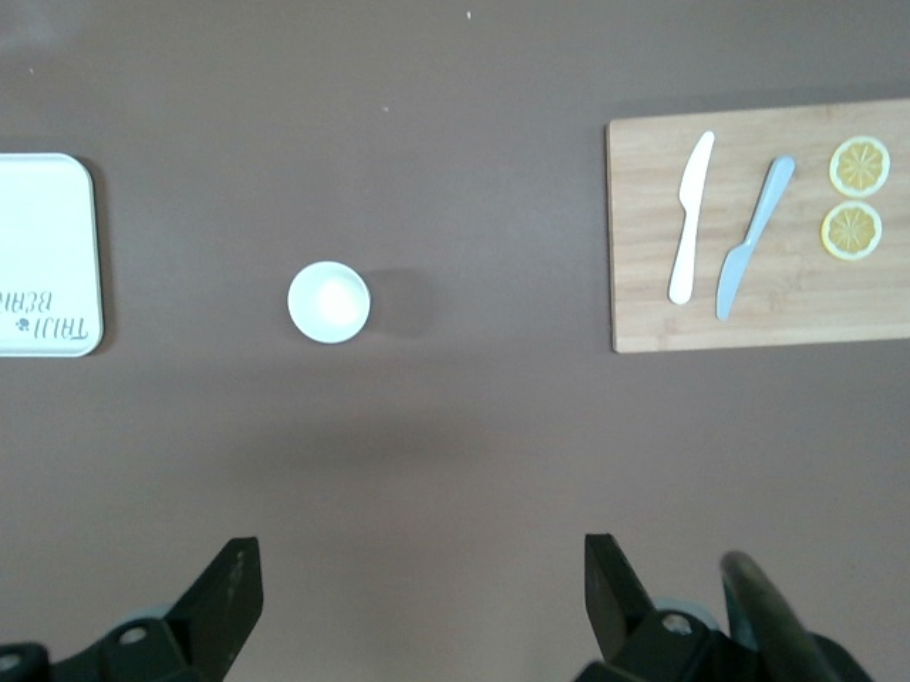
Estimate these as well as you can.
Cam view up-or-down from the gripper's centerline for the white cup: up
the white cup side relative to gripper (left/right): left
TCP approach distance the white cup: 15.6 inches
